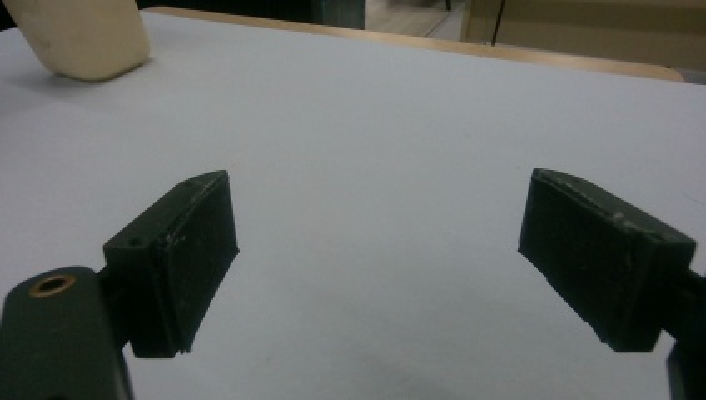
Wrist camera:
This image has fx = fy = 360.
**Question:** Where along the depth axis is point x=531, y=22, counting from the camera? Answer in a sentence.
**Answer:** I'd estimate 1363 millimeters.

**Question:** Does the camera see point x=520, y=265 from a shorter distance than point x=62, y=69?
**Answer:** Yes.

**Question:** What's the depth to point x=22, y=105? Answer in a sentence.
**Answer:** That's 319 millimeters.

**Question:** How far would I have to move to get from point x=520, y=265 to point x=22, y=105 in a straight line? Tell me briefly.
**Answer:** Somewhere around 417 millimeters.

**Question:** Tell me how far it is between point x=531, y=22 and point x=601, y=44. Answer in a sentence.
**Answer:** I get 260 millimeters.

